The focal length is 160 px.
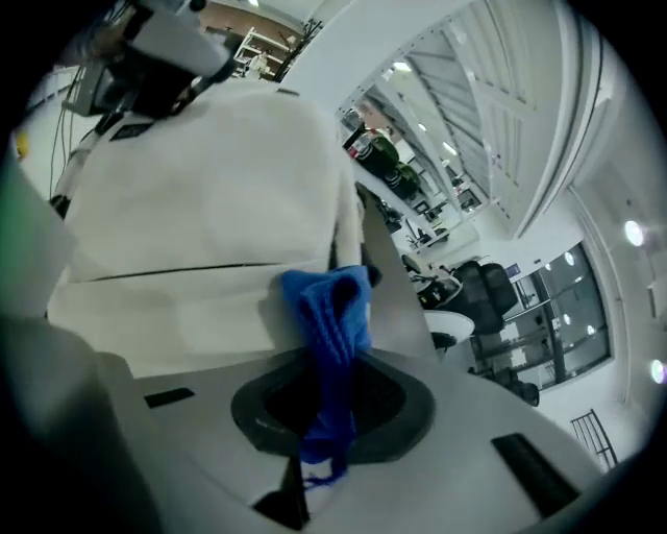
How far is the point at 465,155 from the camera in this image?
119.2 centimetres

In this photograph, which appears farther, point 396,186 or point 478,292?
point 396,186

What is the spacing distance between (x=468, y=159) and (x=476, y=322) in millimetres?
1637

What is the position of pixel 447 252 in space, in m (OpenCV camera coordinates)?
(3.380, -0.447, 4.271)

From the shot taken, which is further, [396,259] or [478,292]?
[478,292]

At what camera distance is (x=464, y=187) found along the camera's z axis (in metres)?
1.138

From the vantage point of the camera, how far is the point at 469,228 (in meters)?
3.754

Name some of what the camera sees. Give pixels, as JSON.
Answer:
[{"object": "crumpled blue cloth", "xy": [334, 308]}]

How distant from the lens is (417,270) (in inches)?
38.58

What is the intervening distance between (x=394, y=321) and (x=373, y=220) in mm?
349

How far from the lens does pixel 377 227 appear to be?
0.522 m

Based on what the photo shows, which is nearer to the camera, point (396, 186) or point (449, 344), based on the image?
point (449, 344)

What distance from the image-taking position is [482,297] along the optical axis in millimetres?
791

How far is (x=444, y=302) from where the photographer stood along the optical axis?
2.876 feet

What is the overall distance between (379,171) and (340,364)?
4.181 feet

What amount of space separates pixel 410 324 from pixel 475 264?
0.972m

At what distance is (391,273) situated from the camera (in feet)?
1.393

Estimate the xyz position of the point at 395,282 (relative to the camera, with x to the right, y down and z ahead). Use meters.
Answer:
(0.157, 0.040, 0.414)
